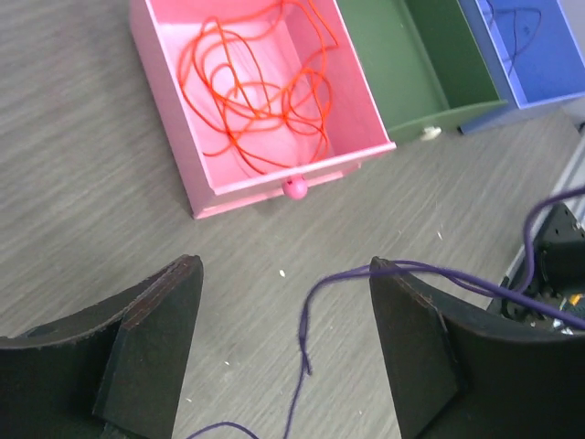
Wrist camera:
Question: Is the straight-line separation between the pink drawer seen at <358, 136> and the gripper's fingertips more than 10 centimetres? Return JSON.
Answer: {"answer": true}

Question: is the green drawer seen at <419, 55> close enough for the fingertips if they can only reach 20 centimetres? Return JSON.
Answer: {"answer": false}

